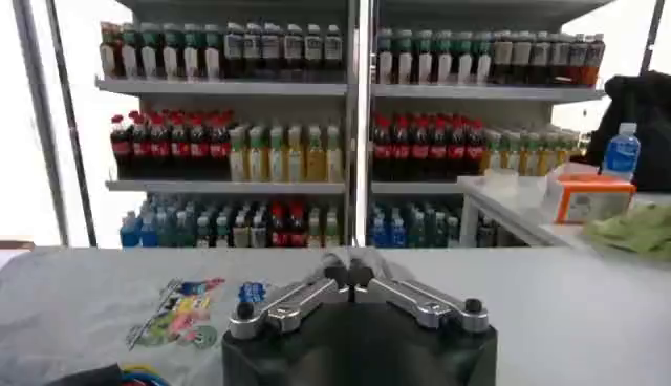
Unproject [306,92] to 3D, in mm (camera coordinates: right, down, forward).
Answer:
(-118, -380, 1237)

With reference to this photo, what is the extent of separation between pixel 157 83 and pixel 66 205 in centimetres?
123.8

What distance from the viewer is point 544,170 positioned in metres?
1.36

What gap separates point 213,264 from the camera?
51.8cm

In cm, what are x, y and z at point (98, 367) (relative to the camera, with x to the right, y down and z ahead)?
(-22.4, 15.6, 31.9)

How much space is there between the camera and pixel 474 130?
4.315 feet

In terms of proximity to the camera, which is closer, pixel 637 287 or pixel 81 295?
pixel 81 295

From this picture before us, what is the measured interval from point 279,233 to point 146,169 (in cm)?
55.2

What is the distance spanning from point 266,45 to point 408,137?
24.09 inches

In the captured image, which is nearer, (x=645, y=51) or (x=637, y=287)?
(x=637, y=287)

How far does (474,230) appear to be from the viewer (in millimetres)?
1185

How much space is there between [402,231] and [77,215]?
1.85 metres

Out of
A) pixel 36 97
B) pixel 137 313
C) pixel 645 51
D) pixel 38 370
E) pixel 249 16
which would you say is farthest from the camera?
pixel 36 97

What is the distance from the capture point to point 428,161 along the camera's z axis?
132.9 cm

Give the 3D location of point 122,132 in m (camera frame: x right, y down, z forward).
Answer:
(-0.796, -0.244, 1.258)

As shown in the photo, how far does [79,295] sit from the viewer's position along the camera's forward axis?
1.420ft

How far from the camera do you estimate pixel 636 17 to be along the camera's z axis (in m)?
1.61

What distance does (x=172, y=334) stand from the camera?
36.6 cm

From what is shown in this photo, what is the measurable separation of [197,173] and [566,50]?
4.747 ft

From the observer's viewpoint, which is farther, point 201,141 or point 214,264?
point 201,141

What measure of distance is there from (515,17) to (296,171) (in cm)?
114.6

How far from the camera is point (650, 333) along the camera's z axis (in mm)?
390

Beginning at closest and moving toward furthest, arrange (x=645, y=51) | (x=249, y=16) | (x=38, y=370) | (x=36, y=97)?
(x=38, y=370), (x=645, y=51), (x=249, y=16), (x=36, y=97)
